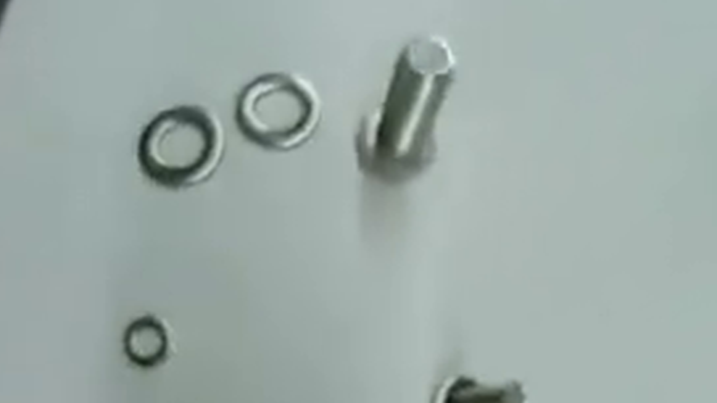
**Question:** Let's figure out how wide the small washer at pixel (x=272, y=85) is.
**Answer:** It measures about 3.4cm.

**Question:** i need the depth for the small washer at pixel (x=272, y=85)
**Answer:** Roughly 23.4cm from the viewpoint.

